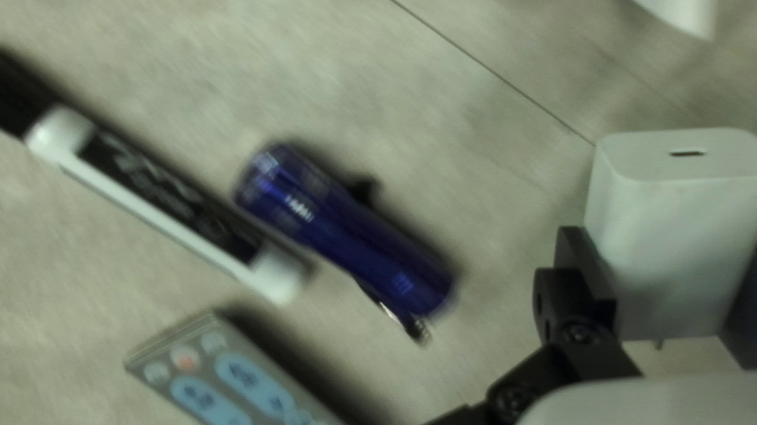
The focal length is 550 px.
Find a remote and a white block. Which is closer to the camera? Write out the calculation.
Remote: pixel (202, 364), depth ≈ 21.7 cm
White block: pixel (687, 182), depth ≈ 12.7 cm
Comparison: 12.7 < 21.7
Closer to the camera: white block
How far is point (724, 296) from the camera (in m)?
0.143
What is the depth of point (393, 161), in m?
0.191
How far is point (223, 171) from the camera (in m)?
0.185
